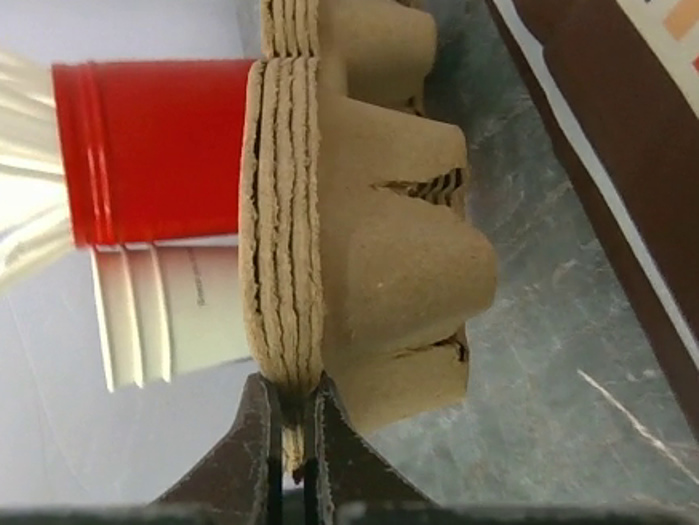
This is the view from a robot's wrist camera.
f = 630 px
> Give the depth of point (488,287) relative to the camera. Give it in millimetres. Number only.
149
> Is point (32,397) more than 1000 millimeters from where the picture was taken?
no
> Determine the distance from point (528,391) to point (298,216). Give it in millimetres. Number only.
143
> which one is more distant point (597,498) or point (271,255)
point (597,498)
> If you measured from the camera, would point (298,216) or point (642,82) be closer?
point (298,216)
